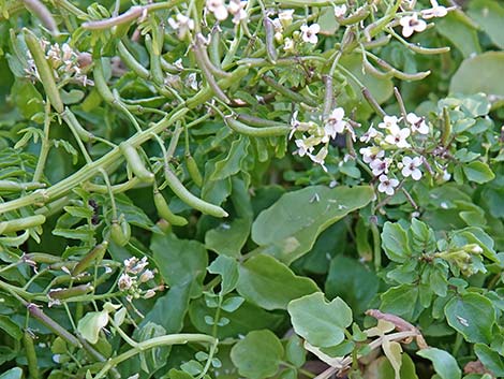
Estimate the physical length of the leaf near x=305, y=218 from the picture. I need it in mm. No need to be exact.
30mm
Estimate the physical length of the slender seed pod near x=44, y=71 from the picture. I need it in mm. No need to be exact.
18mm
Estimate the distance from the camera to the seed pod near x=255, y=130. I need it in mm. No need to be exact.
257mm
How wide does the hand have to open to take the leaf near x=305, y=218? I need it in mm. No need to be exact.
13mm
Work out whether the white flower near x=335, y=122 or the leaf near x=305, y=218 is the more distant one.
The leaf
Any idea how far the slender seed pod near x=44, y=71 is from the green seed pod near x=135, y=162? I need it in mm. No need to be exact.
27mm
